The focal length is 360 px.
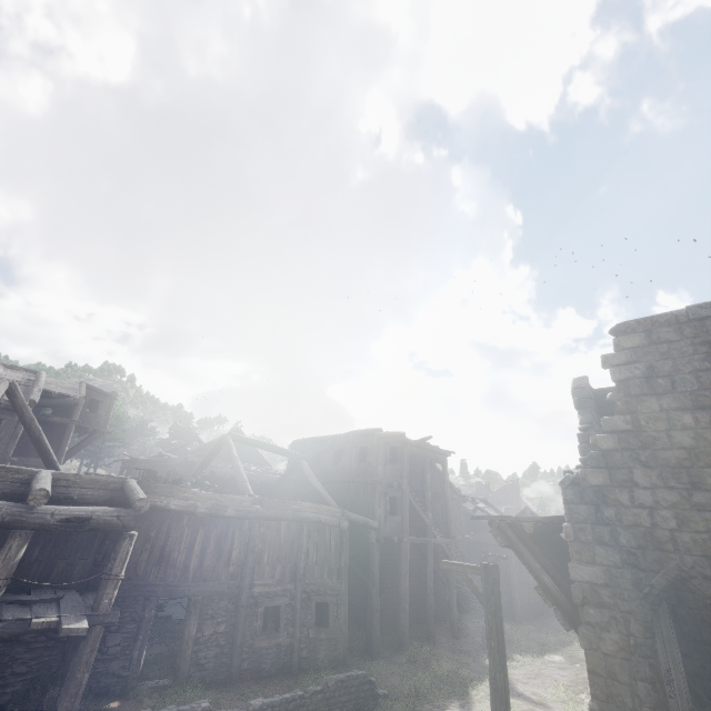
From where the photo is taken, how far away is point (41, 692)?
343 inches

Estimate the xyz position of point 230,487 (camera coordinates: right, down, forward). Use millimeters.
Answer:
(-7625, 8031, 21688)

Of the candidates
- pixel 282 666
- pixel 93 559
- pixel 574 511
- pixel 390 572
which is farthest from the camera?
pixel 390 572

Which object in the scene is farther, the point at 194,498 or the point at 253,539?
the point at 253,539

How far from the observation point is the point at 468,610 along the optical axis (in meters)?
25.4

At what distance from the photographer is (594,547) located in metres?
8.17

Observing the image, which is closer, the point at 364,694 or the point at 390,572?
the point at 364,694

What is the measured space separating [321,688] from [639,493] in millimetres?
10644

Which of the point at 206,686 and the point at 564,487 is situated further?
the point at 206,686

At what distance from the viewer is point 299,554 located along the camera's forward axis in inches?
590

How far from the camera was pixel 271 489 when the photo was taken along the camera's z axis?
2233cm

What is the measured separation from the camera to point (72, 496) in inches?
420

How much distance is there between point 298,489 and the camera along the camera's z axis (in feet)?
66.8

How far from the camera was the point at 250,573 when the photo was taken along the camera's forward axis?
1338 cm

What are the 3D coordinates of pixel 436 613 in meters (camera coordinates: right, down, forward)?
(5.24, 16.81, 23.14)

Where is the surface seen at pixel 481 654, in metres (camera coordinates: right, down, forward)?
(6.61, 15.69, 18.62)

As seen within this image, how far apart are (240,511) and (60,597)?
18.7 feet

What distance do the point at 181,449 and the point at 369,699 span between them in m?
38.0

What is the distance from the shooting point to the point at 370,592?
17.0 meters

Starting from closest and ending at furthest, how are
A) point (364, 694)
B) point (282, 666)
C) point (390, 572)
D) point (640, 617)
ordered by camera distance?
1. point (640, 617)
2. point (364, 694)
3. point (282, 666)
4. point (390, 572)

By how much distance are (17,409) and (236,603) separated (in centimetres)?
1156

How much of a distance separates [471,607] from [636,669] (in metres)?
21.9

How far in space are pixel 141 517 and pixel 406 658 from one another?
529 inches
